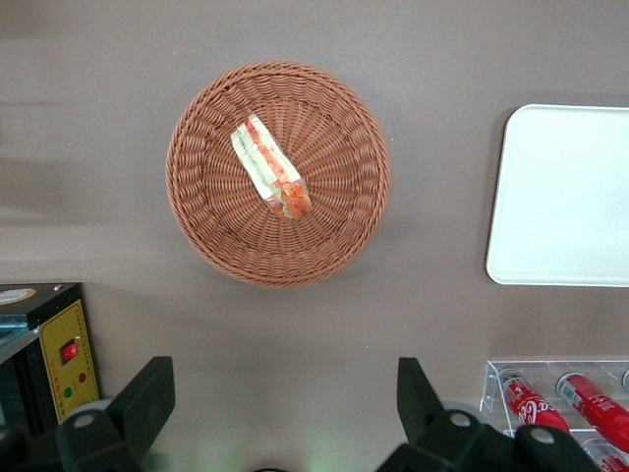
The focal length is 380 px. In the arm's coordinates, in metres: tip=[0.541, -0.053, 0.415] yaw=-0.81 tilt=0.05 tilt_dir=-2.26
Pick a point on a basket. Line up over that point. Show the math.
Basket: at (211, 236)
Where the gripper would land: (305, 218)
Offset right in the image ≈ -0.132 m
Offset up in the image ≈ -0.020 m
Image right, in the arm's axes = (cos(yaw), sin(yaw)) = (cos(-0.81), sin(-0.81)) = (0.689, -0.724)
Image up, in the arm's axes = (-sin(yaw), cos(yaw)) = (0.724, 0.689)
Move = offset right × image right + offset up × image up = -0.132 × (0.689, -0.724) + (-0.020) × (0.724, 0.689) = (-0.105, 0.082) m
Goal = tip + move = (0.541, -0.053) + (-0.105, 0.082) = (0.436, 0.029) m
Distance to move = √((-0.105)² + 0.082²) = 0.133 m
Lined up before the move (within 0.02 m)? 0.133 ≥ 0.02, so no
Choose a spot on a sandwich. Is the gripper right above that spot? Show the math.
Sandwich: at (270, 167)
Where the gripper would land: (305, 218)
Offset right in the image ≈ -0.037 m
Offset up in the image ≈ 0.075 m
Image right, in the arm's axes = (cos(yaw), sin(yaw)) = (cos(-0.81), sin(-0.81)) = (0.689, -0.724)
Image up, in the arm's axes = (-sin(yaw), cos(yaw)) = (0.724, 0.689)
Move = offset right × image right + offset up × image up = -0.037 × (0.689, -0.724) + 0.075 × (0.724, 0.689) = (0.029, 0.078) m
Goal = tip + move = (0.541, -0.053) + (0.029, 0.078) = (0.570, 0.025) m
Distance to move = √(0.029² + 0.078²) = 0.083 m
Lined up (within 0.02 m)? 0.083 ≥ 0.02, so no
